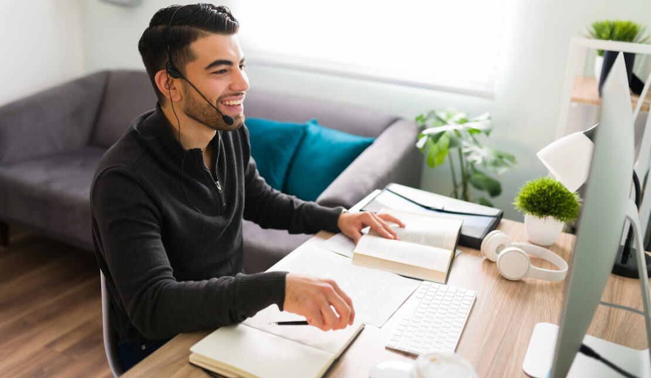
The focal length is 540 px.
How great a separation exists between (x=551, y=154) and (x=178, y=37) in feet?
2.89

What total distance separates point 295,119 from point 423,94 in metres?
0.63

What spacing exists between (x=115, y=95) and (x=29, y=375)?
170cm

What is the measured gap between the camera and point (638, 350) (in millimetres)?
1023

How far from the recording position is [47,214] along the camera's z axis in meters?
2.47

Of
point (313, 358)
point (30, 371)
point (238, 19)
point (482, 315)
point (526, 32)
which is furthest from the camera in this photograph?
point (238, 19)

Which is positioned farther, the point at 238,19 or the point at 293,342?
the point at 238,19

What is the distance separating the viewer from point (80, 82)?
122 inches

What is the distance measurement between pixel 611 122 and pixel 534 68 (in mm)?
1809

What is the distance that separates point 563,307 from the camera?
66 centimetres

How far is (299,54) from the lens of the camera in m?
2.82

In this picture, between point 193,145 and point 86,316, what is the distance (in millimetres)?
1317

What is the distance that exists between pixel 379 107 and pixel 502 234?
149 cm

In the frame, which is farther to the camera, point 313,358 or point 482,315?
point 482,315

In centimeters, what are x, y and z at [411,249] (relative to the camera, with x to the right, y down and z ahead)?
(21, 15, 132)

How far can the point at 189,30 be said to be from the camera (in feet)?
4.06

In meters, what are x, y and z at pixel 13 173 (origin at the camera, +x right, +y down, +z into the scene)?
(-1.48, -0.08, 2.57)

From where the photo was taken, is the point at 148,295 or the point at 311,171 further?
the point at 311,171

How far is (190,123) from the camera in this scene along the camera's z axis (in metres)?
1.30

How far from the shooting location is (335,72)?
2738mm

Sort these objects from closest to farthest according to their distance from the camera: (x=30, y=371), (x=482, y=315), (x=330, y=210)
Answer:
(x=482, y=315)
(x=330, y=210)
(x=30, y=371)

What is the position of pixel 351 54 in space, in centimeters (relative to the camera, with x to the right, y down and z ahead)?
(13, -67, 270)

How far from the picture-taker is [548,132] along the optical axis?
7.69ft
